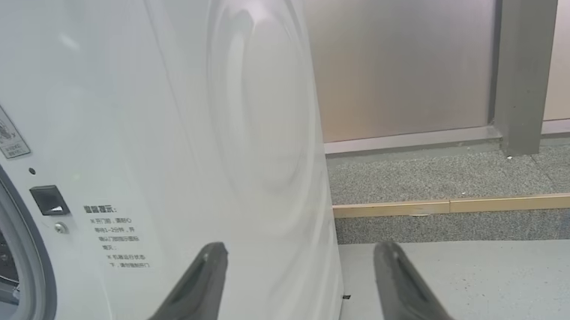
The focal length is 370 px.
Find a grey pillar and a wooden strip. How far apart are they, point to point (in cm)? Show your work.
Grey pillar: pixel (528, 86), depth ≈ 92.6 cm
Wooden strip: pixel (454, 206), depth ≈ 88.3 cm
Offset across the image ≈ 36.9 cm
Depth offset = 92.6 - 88.3 = 4.3 cm
Distance = √(offset across the image² + depth offset²) = √(36.9² + 4.3²) = 37.1 cm
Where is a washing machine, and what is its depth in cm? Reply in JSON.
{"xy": [71, 115], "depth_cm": 19.8}
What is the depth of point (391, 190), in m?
0.96
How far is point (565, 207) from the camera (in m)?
0.83
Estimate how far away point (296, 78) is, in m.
0.49
